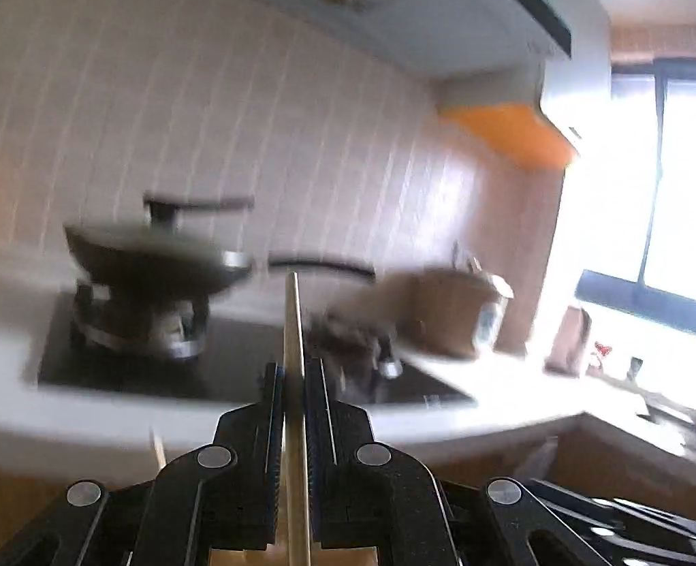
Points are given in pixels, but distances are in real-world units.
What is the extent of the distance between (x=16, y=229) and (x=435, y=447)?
900 millimetres

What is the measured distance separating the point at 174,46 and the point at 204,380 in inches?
28.79

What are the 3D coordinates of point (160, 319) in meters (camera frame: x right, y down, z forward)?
(-0.287, 0.057, 0.598)

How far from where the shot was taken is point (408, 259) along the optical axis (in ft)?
4.199

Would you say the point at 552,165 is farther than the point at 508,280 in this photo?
No

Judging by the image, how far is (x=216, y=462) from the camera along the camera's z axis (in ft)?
0.253

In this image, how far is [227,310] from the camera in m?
0.939

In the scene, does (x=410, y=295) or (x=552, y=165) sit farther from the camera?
(x=552, y=165)

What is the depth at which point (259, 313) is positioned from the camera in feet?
3.253

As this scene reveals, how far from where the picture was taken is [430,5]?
2.595 ft

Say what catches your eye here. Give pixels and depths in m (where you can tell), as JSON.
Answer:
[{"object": "brown jar", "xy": [454, 310], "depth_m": 1.137}, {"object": "dark wok", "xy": [153, 257], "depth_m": 0.492}, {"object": "black hob", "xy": [172, 366], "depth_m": 0.533}, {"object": "pale wooden chopstick", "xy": [297, 435]}]

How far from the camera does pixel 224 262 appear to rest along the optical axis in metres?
0.560

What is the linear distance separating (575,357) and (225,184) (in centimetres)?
123.7

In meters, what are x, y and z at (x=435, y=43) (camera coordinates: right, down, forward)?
(0.245, -0.614, 0.947)

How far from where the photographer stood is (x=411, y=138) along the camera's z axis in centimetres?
119.0

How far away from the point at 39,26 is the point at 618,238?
2023 mm

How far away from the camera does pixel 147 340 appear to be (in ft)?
1.843

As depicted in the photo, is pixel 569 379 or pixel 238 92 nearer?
pixel 238 92
